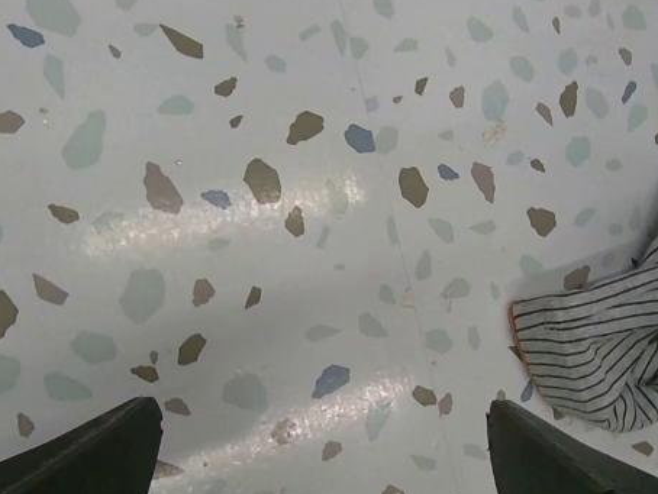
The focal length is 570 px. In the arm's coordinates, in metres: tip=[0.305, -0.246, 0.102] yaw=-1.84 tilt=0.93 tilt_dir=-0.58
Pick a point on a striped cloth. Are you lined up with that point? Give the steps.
Striped cloth: pixel (616, 351)
Where the gripper would land if lowered vertically: (248, 385)
Gap right in the image ≈ 0.179 m
Gap up in the image ≈ 0.012 m
Image right, in the arm's axes = (cos(yaw), sin(yaw)) = (cos(-1.84), sin(-1.84)) = (-0.266, -0.964)
Image up, in the arm's axes = (-sin(yaw), cos(yaw)) = (0.964, -0.266)
Move = gap right * image right + gap up * image up = 0.179 * (-0.266, -0.964) + 0.012 * (0.964, -0.266) = (-0.036, -0.176) m
New position = tip + move = (0.305, -0.246) + (-0.036, -0.176) = (0.269, -0.422) m
Distance to move = sqrt((-0.036)^2 + (-0.176)^2) = 0.180 m
Lined up (within 0.02 m)? 0.180 >= 0.02, so no
